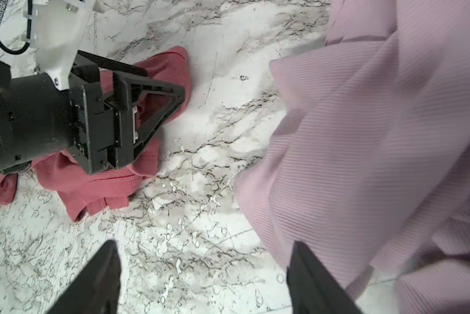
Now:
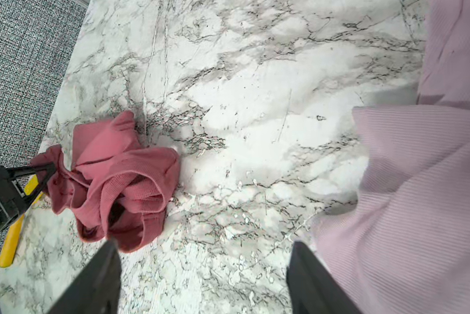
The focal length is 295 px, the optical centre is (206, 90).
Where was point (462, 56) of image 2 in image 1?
out of view
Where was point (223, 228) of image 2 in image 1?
[151, 199]
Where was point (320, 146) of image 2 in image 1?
[243, 105]
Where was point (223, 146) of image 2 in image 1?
hidden
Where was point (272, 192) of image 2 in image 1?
[198, 156]
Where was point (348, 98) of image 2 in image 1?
[268, 56]
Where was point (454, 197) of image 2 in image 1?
[347, 123]
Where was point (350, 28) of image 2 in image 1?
out of view
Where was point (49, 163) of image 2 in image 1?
out of view
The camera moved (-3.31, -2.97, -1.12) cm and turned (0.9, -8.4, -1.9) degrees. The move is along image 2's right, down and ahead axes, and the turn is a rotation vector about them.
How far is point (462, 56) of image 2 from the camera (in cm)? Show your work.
Same point in image 1: out of view, so can't triangulate
Depth by eye ≈ 18.6 cm
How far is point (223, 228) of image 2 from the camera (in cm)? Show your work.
Same point in image 1: (151, 199)
Lens distortion: small, but non-square pixels can throw off triangulation
Depth by eye ≈ 31.1 cm
